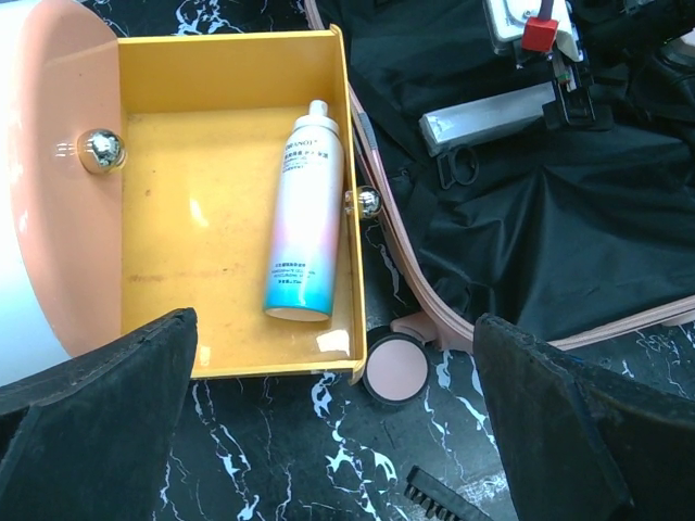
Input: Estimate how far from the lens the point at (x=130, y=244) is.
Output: Roughly 330 mm.
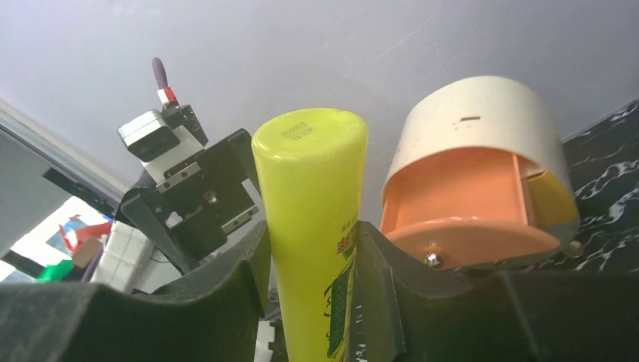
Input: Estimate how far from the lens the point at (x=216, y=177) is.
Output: Roughly 345 mm.
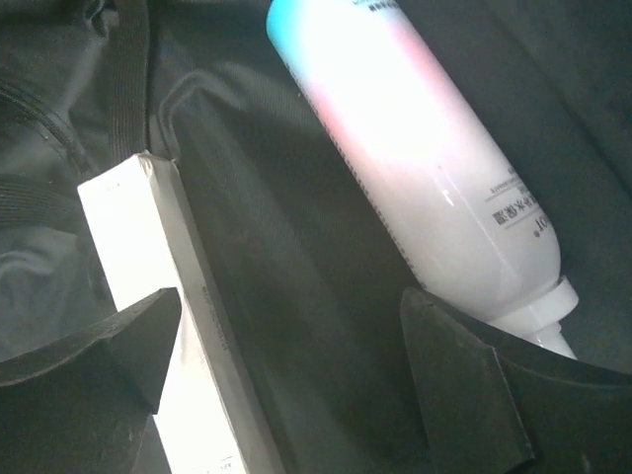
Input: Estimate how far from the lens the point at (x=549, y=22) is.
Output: Roughly 117 mm.
